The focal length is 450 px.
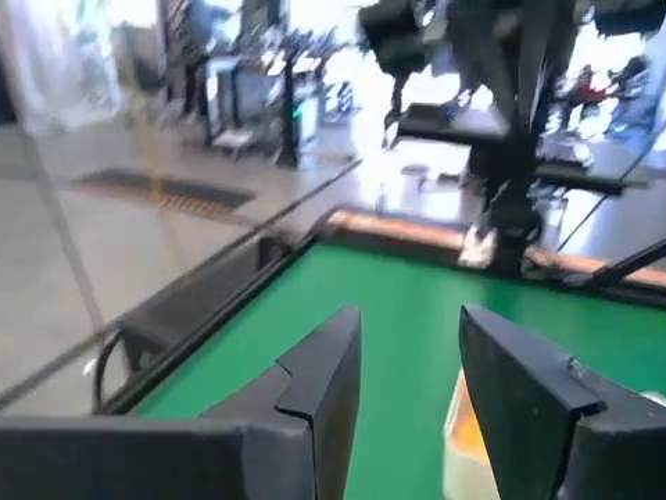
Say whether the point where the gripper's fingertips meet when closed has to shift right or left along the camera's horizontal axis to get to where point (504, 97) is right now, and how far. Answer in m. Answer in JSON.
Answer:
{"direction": "right", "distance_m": 0.083}

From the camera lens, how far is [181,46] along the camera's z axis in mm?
4572

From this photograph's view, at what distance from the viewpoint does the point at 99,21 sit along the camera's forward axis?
4.87 metres

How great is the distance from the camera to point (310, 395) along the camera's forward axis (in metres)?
0.06

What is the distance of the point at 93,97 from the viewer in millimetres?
5121

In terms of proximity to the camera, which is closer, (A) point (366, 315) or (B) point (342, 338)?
(B) point (342, 338)

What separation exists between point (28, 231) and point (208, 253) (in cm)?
119.1

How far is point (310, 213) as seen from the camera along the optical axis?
3465mm

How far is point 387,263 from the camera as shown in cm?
81.0

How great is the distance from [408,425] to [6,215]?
11.755 ft

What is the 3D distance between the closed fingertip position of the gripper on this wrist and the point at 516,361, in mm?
36

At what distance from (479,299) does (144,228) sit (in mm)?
2859

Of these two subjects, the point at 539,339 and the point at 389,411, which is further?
the point at 389,411

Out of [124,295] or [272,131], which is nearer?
[124,295]

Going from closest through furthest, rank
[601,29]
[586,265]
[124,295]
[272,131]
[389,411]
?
1. [601,29]
2. [389,411]
3. [586,265]
4. [124,295]
5. [272,131]

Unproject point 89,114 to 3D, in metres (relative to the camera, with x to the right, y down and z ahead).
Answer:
(-2.637, -1.474, 5.133)

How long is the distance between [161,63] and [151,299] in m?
3.38

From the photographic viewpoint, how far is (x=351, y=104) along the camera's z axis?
4.81 meters

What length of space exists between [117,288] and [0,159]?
2.99m

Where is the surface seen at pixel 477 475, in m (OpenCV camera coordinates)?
(0.116, 0.180, 0.346)

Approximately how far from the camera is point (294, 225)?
3239 millimetres

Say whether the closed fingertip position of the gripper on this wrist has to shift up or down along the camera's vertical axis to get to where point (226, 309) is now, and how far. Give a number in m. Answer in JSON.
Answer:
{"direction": "down", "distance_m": 0.063}

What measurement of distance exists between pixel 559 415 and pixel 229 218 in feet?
11.10

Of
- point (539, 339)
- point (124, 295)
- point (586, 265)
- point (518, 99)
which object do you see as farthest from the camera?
point (124, 295)

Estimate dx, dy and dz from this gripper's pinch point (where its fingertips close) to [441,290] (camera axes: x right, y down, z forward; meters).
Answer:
(0.160, 0.047, 0.617)

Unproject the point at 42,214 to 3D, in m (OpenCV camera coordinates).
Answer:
(-1.978, -0.241, 3.244)

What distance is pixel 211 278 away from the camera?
131.4cm
